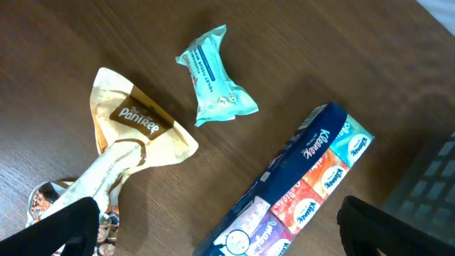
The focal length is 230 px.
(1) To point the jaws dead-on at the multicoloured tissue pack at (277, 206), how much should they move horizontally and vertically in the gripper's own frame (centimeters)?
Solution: 5.8 centimeters to the right and 12.7 centimeters down.
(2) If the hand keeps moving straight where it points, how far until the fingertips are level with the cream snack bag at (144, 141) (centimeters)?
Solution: 16.6 centimeters.
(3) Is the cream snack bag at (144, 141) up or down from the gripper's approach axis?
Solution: Down.
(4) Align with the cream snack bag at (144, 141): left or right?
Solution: Left.
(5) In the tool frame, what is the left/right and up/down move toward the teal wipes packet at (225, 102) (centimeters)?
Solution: 0.3 centimeters to the left and 2.4 centimeters down.
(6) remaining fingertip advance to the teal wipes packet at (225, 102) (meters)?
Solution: 0.199 meters.
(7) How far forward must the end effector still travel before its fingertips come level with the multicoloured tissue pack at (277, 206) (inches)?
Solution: 5.1 inches.
